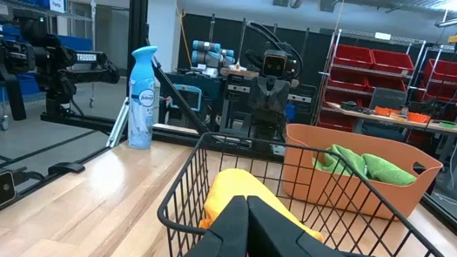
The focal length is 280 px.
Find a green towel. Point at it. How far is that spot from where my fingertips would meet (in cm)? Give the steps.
Where the fingertips would meet: pixel (248, 206), depth ≈ 10.9 cm
Green towel: pixel (385, 171), depth ≈ 53.0 cm
Ahead = object depth − fingertip depth = 53.0 − 10.9 = 42.1 cm
Right of the fingertips ≈ 29.8 cm
Down from the fingertips ≈ 0.5 cm
Straight-line distance = √(ahead² + right² + down²) = √(42.1² + 29.8² + 0.5²) = 51.6 cm
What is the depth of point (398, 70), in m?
3.54
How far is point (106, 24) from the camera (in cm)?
411.3
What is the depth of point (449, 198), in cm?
287.6
